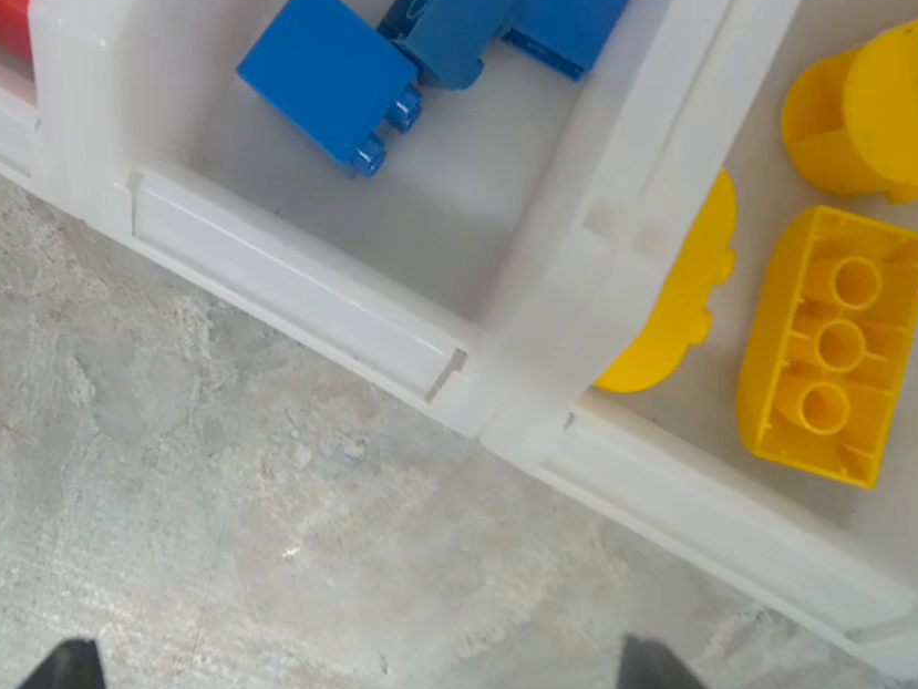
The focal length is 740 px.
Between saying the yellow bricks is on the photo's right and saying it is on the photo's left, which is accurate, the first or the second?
The first.
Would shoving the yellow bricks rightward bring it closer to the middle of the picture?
No.
